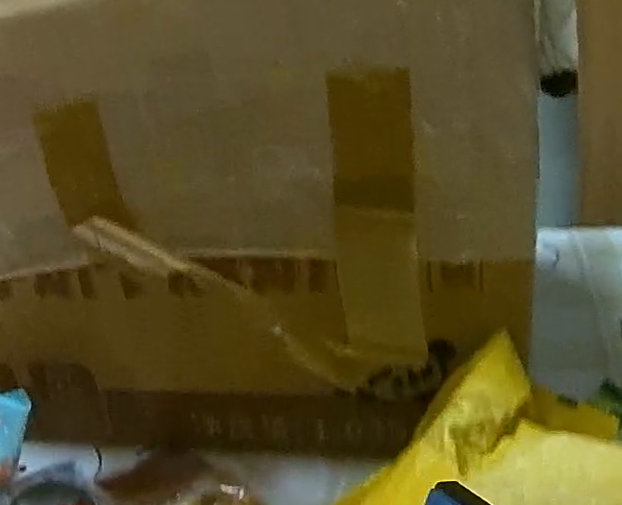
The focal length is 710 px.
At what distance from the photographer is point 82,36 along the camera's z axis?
25.1cm

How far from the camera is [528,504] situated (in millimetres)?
193

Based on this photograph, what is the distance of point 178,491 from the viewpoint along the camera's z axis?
0.30 meters

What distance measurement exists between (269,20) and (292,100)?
0.098 feet

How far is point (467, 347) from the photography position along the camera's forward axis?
290mm

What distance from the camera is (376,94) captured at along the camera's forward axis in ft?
0.81

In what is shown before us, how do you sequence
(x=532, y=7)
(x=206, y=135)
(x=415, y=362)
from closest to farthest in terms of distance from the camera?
(x=532, y=7), (x=206, y=135), (x=415, y=362)

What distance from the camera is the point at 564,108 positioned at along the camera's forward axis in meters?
0.88

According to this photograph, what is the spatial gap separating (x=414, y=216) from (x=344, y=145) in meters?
0.04

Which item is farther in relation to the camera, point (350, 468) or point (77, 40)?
point (350, 468)

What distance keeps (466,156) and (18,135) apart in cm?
17.5

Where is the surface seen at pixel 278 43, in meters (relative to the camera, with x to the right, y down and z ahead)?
(-0.010, -0.073, 0.243)

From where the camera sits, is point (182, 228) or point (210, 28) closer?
point (210, 28)

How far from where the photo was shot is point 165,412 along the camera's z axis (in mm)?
333

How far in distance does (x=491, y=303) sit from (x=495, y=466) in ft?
0.28

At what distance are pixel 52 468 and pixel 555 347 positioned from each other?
276mm

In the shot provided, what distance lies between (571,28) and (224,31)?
69.6cm

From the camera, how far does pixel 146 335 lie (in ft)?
1.03

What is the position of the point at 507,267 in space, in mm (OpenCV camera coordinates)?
(76, 5, 273)

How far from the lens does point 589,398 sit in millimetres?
328

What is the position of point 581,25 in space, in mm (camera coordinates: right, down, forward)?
(263, -220, 635)

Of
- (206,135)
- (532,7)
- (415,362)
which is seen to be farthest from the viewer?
(415,362)
